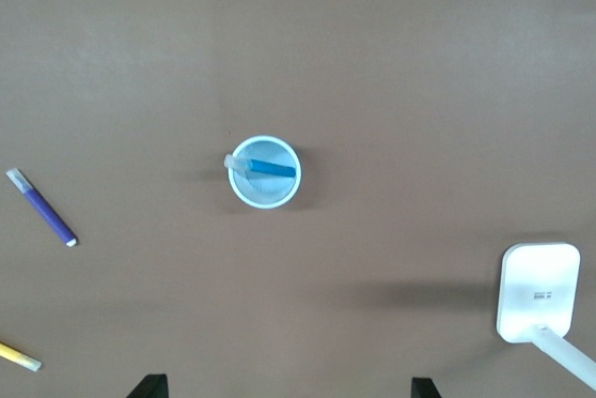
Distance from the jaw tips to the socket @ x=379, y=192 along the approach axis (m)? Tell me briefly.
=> This image doesn't seem to have a socket in it.
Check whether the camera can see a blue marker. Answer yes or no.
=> yes
